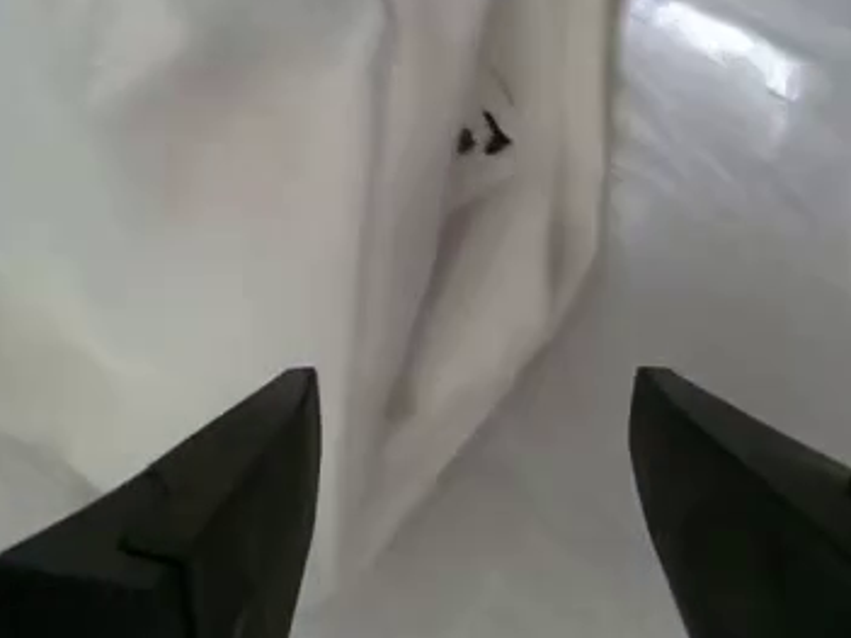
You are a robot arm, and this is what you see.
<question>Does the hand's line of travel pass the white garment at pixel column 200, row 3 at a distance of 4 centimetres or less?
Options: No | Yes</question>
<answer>No</answer>
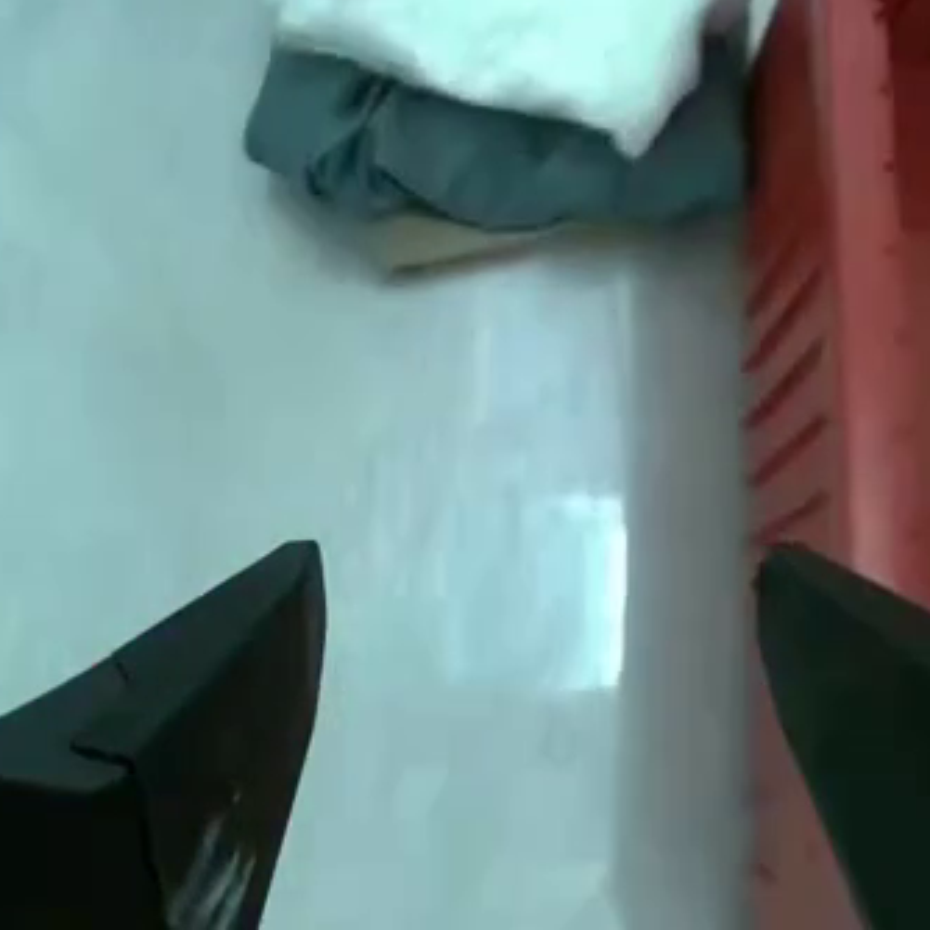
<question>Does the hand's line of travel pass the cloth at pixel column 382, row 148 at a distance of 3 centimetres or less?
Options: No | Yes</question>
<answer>No</answer>
